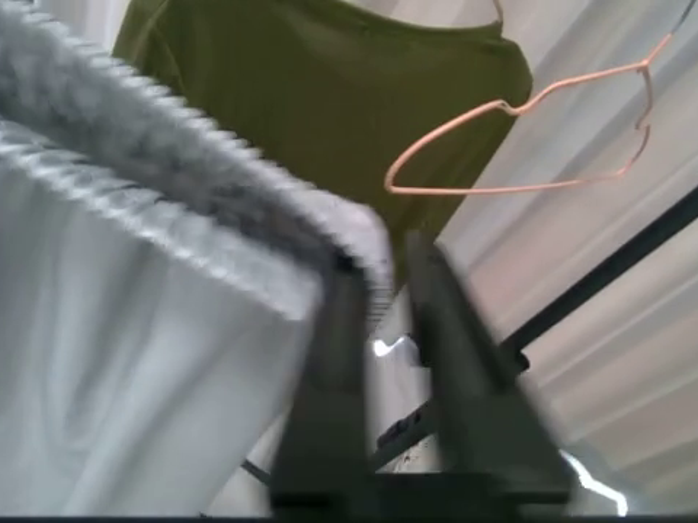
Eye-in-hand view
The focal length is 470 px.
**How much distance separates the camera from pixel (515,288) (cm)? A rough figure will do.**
131 cm

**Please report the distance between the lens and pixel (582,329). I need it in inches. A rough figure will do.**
51 in

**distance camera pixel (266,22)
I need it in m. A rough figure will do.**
0.37 m

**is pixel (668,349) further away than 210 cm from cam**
No

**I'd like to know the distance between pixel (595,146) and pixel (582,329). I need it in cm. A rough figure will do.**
52 cm

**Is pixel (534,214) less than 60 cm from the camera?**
No

